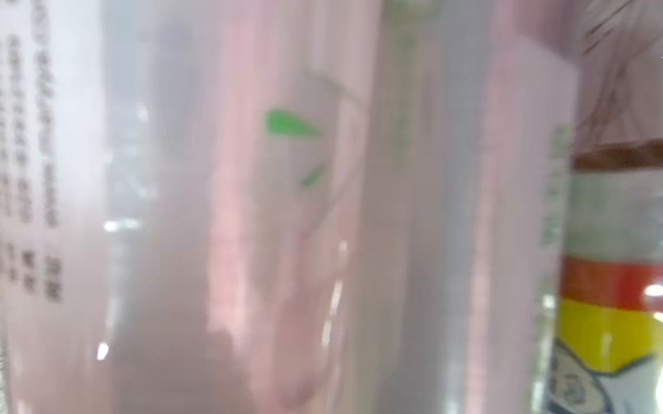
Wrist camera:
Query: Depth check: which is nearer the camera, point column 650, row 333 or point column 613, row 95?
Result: Point column 650, row 333
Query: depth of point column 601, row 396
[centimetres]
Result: 12 centimetres
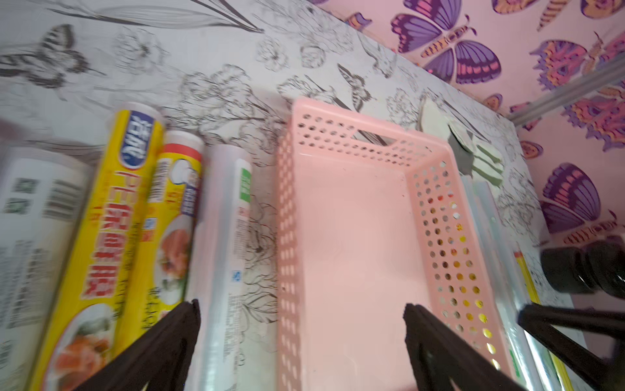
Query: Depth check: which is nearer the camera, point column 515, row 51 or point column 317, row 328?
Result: Point column 317, row 328
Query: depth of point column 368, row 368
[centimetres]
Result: 25 centimetres
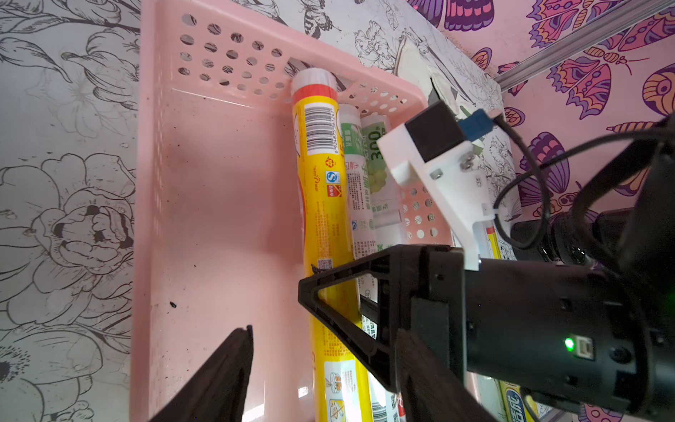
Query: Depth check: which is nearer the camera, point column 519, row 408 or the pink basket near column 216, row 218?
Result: The pink basket near column 216, row 218
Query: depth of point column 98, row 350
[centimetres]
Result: 15 centimetres
